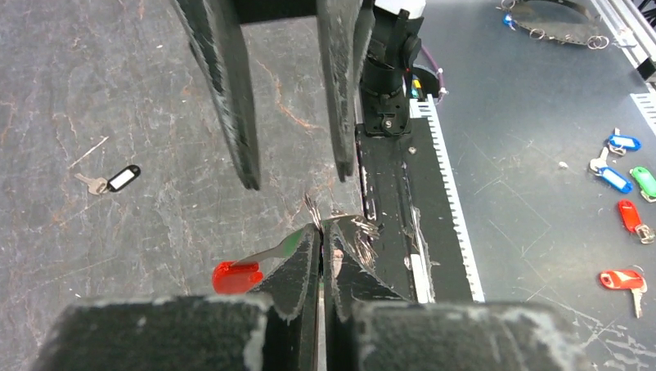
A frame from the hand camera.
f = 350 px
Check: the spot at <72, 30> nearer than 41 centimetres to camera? no
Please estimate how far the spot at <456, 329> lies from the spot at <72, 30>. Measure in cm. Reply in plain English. My estimate is 82 centimetres.
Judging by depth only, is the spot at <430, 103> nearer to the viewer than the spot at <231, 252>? no
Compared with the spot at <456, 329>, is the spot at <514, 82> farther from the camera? yes
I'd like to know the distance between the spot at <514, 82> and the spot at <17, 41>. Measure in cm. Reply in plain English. ~86 centimetres
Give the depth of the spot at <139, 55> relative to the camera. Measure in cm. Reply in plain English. Looks like 60 centimetres.
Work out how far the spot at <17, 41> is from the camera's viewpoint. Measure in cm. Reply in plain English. Looks like 61 centimetres.
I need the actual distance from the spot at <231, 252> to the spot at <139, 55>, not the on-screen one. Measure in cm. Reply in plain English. About 41 centimetres, straight-line.
